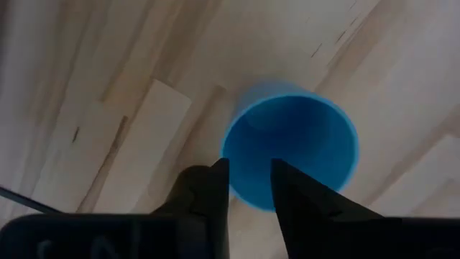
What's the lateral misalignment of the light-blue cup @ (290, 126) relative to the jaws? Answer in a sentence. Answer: Seen from the wrist camera, the light-blue cup @ (290, 126) is offset from the fingertips by 46 millimetres to the right.
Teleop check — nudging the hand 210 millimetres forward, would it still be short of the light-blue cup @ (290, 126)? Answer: No.
